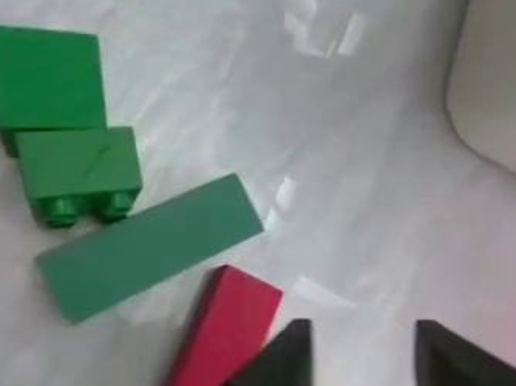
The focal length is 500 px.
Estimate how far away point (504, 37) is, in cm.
20.8
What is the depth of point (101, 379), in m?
0.170
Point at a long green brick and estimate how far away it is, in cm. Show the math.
Pixel: (121, 260)
Opposite edges: (52, 291), (249, 200)
Size in pixels = √((249 - 52)² + (291 - 200)²) = 217 px
True size ≈ 7.2 cm
Depth = focal length × true size / size in pixels = 500 × 7.2 / 217 = 16.6 cm
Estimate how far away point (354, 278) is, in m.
0.216
